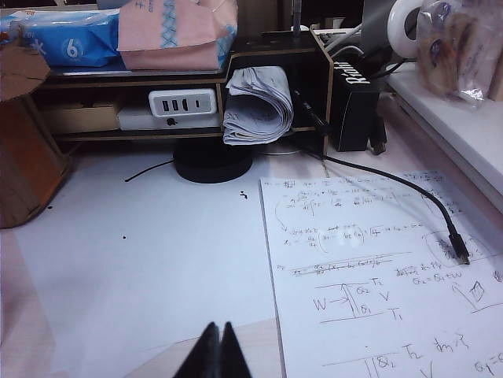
Given the gripper's current pointing direction, how far ahead of the fingertips is the handwritten sheet at (377, 268)? Tell me briefly.
Answer: Approx. 15.7 centimetres.
What lateral correction lines the TCP up with the handwritten sheet at (377, 268)? Answer in a sentence.
Answer: It comes to 10.6 centimetres right.
